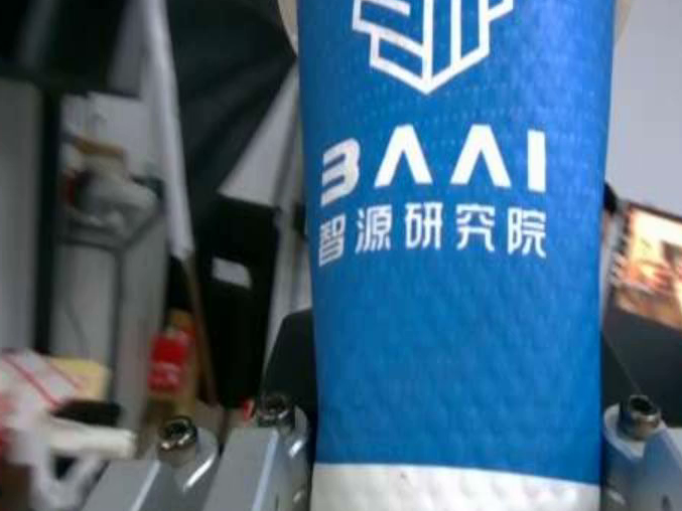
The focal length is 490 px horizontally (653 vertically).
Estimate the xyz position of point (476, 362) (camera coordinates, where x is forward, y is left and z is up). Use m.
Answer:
(0.077, -0.022, -0.013)

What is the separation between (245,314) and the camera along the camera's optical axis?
2.650 m

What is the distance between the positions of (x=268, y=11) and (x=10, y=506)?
2.927 feet

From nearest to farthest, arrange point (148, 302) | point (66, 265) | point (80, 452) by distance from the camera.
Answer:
point (80, 452) → point (66, 265) → point (148, 302)

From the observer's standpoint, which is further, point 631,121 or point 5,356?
point 631,121

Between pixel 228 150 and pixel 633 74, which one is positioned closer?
pixel 228 150

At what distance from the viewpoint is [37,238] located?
46.07 inches

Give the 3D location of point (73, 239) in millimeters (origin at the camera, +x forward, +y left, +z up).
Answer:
(1522, 781, 31)

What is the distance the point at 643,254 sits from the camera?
1.108 meters

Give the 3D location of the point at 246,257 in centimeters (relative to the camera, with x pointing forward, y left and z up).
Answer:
(260.4, 48.2, -1.0)

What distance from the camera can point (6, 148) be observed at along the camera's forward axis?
0.976 metres

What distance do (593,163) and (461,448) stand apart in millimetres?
56

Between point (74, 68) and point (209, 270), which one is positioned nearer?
point (74, 68)

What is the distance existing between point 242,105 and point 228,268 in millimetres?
1520

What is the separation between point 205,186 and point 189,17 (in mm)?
262

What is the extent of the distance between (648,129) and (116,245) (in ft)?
8.922

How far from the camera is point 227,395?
2.706 meters

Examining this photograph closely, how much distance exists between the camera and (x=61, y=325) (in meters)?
1.426

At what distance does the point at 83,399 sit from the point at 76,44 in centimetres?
57.6

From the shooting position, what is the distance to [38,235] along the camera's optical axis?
1.169 meters

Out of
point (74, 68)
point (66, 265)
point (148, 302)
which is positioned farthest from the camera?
point (148, 302)

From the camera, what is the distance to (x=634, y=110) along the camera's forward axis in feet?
8.639

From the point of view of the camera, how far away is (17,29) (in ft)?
2.166
